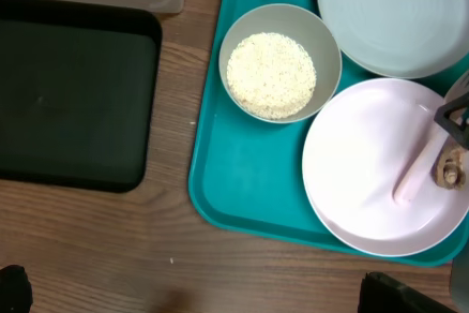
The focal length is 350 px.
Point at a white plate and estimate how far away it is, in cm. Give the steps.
Pixel: (369, 134)
Edge pixels: (341, 92), (432, 246)
Size in the image = √((432 - 341)² + (246 - 92)²) = 179 px
Actual size ≈ 18.7 cm
Depth = focal length · actual size / size in the image = 350 · 18.7 / 179 = 36.6 cm
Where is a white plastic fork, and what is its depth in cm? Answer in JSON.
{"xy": [407, 188], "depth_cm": 37.6}
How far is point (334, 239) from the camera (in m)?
0.372
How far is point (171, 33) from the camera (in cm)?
39.2
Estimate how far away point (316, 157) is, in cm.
37.3
